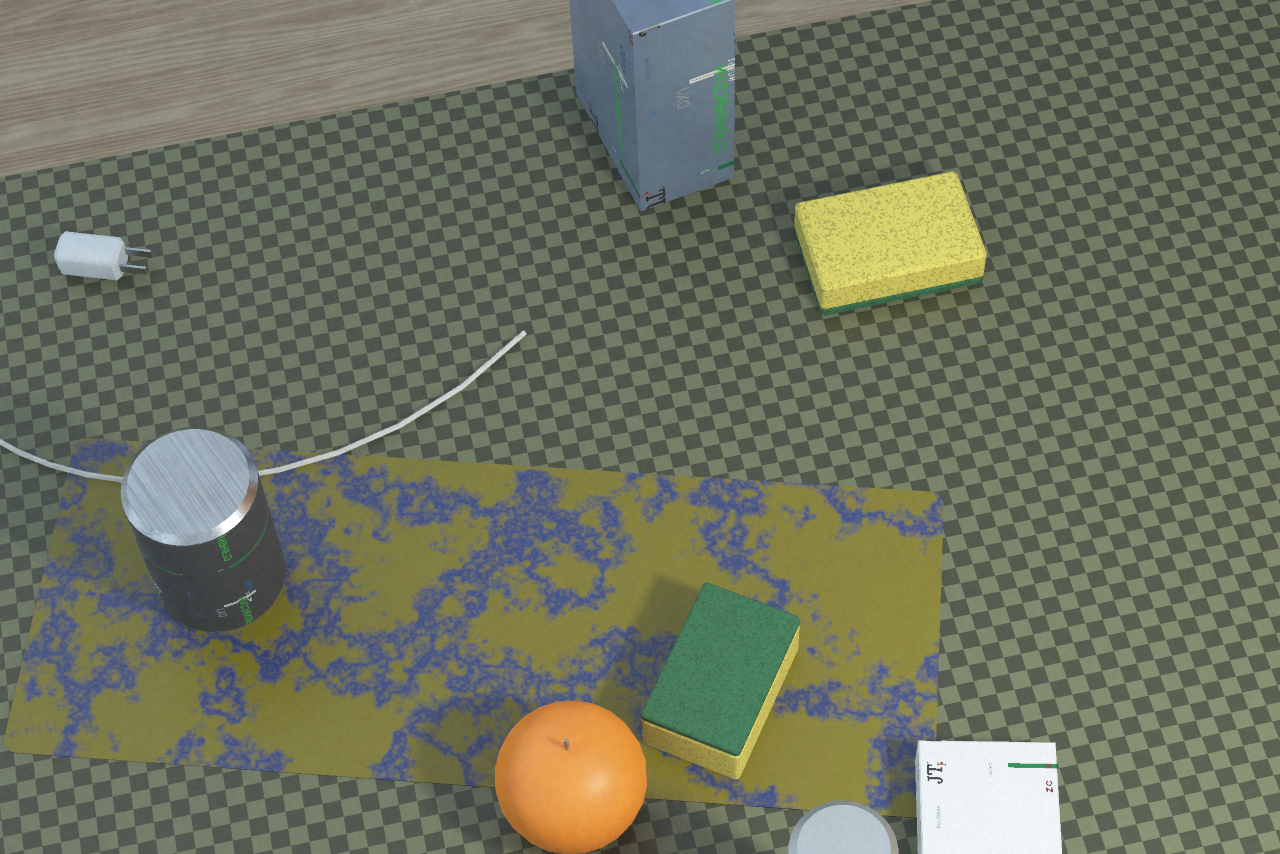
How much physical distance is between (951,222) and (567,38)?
1.287 meters

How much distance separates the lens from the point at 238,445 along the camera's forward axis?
138.1 centimetres

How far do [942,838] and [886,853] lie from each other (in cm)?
12.2

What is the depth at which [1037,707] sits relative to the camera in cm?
140.8

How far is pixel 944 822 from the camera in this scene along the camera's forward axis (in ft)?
4.405

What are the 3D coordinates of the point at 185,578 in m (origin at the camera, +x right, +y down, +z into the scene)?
(-0.247, 0.082, 1.386)

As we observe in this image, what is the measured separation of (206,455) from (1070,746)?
496 mm

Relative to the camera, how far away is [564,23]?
2.778 m

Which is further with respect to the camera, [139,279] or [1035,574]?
[139,279]

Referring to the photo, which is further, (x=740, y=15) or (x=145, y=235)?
(x=740, y=15)

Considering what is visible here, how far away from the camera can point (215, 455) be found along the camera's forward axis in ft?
4.519

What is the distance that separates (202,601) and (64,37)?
5.000 feet

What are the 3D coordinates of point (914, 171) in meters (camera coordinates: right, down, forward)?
(0.172, -0.160, 1.602)

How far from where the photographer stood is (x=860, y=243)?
1537mm

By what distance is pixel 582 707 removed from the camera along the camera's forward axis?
1.343 meters

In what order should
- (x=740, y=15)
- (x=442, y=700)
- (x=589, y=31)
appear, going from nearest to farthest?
(x=442, y=700), (x=589, y=31), (x=740, y=15)

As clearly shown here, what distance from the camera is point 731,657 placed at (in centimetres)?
138.6

